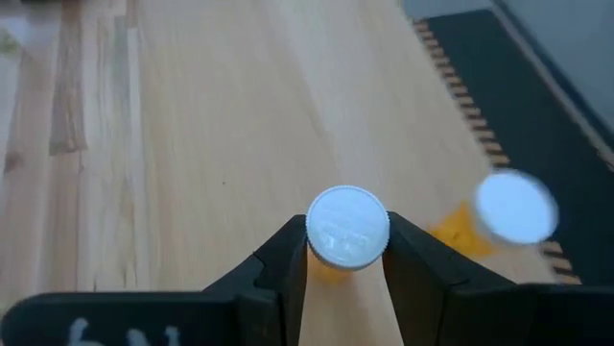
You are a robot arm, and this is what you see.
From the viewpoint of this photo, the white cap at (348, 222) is 93 mm away.
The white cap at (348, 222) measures 25 mm across.
